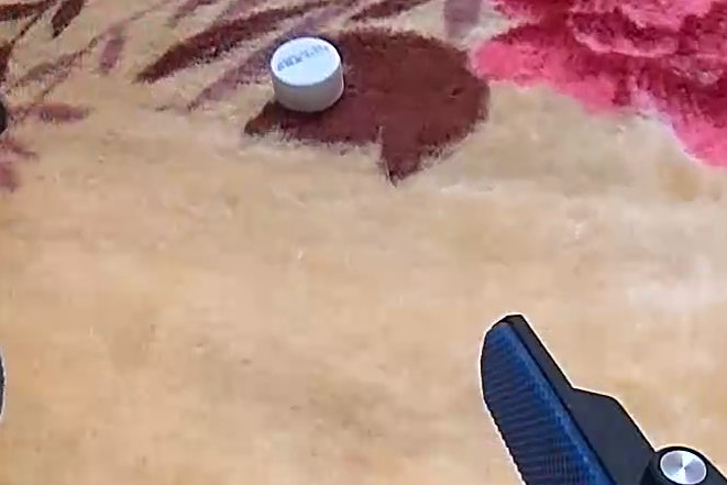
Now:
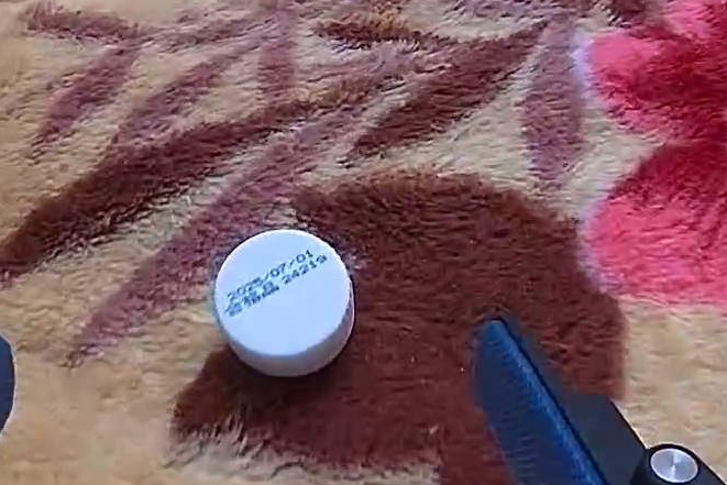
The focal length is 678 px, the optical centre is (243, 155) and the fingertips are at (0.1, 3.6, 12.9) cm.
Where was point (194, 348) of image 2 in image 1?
[258, 101]
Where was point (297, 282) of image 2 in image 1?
[313, 56]
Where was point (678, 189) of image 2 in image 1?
[531, 39]
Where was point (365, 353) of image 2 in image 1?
[349, 103]
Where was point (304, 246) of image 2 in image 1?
[318, 45]
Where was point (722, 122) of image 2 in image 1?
[566, 12]
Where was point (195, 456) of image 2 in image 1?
[255, 142]
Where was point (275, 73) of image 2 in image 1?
out of view
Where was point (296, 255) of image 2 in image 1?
[314, 47]
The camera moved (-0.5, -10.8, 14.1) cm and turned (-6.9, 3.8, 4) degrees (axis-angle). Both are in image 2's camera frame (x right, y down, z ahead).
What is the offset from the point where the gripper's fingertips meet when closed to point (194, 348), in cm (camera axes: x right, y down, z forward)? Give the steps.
In image 1: (258, 101)
Lens distortion: small
Corrected for the turn = (258, 101) rotated by (6.9, -3.8, -4) degrees = (206, 18)
Parallax in y = 18 - 348 = -330 px
Pixels from centre = 18 - 155 = -137 px
Depth = (focal length * move down - pixels from centre * move ahead) / parallax = (678 * (-10.8) - (-137) * 14.1) / (-330) = (-7322.4 - (-1931.7)) / (-330) = -5390.7 / (-330) = 16.3 cm
Right of the camera ~ -1.2 cm
Down from the camera ~ 4.8 cm
Offset = (right, down, depth) - fingertips = (-1.2, 4.8, 16.3) - (0.1, 3.6, 12.9) = (-1.3, 1.2, 3.4) cm
Between the fingers? no
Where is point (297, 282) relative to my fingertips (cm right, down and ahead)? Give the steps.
In image 1: (313, 56)
Lens distortion: small
Corrected for the turn = (313, 56) rotated by (6.9, -3.8, -4) degrees = (259, -32)
Parallax in y = -32 - 282 = -314 px
Pixels from centre = -32 - 155 = -187 px
Depth = (focal length * move down - pixels from centre * move ahead) / parallax = (678 * (-10.8) - (-187) * 14.1) / (-314) = (-7322.4 - (-2636.7)) / (-314) = -4685.7 / (-314) = 14.9 cm
Right of the camera = (x - centre x) * depth / focal length = (297 - 243) * 14.9 / 678 = 1.2 cm
Down from the camera = (y - centre y) * depth / focal length = (282 - 155) * 14.9 / 678 = 2.8 cm
Offset = (right, down, depth) - fingertips = (1.2, 2.8, 14.9) - (0.1, 3.6, 12.9) = (1.1, -0.8, 2.0) cm
Between the fingers? no
